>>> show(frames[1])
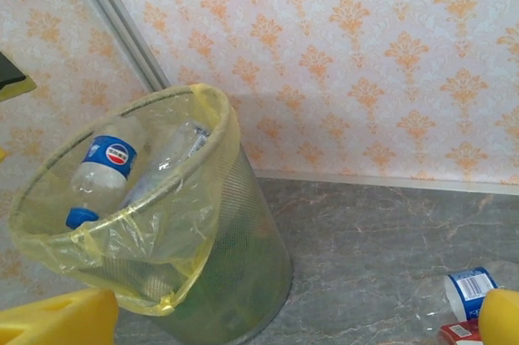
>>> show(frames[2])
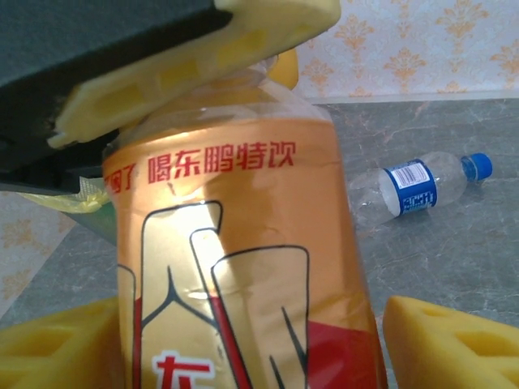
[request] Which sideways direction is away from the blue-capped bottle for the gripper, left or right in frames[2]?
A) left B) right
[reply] A
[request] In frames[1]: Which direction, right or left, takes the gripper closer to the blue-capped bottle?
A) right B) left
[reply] B
